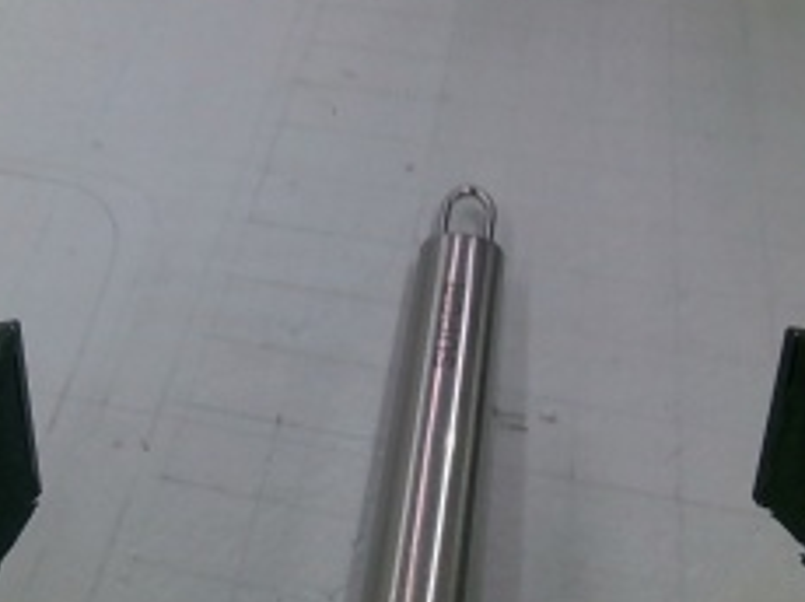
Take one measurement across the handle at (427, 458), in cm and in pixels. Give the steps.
Real size: about 2.0 cm
Endpoints: (383, 454), (473, 464)
Apparent size = sqrt((473 - 383)^2 + (464 - 454)^2) = 91 px
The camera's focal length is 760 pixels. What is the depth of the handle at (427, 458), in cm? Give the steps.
Distance = focal length * real size / apparent size = 760 * 2.0 / 91 = 16.7 cm
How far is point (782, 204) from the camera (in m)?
0.218
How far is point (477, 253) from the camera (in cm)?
20.0
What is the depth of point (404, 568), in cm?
15.3
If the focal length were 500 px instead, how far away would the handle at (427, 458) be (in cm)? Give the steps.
Distance = focal length * real size / apparent size = 500 * 2.0 / 91 = 11.0 cm
